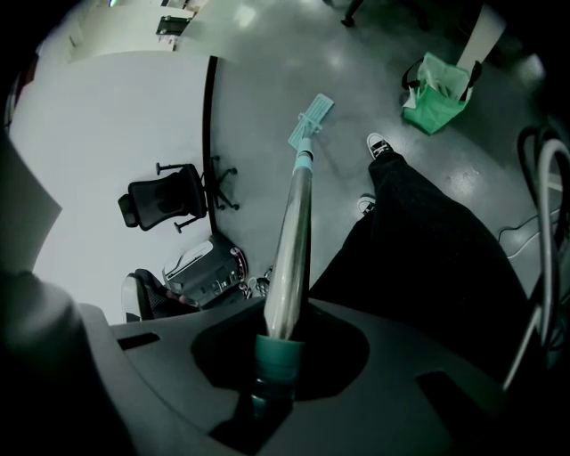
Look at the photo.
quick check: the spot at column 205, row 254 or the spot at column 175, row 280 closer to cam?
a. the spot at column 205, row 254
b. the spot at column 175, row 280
b
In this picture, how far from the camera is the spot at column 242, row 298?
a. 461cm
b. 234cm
b
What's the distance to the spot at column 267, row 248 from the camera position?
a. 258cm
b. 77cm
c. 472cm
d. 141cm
d
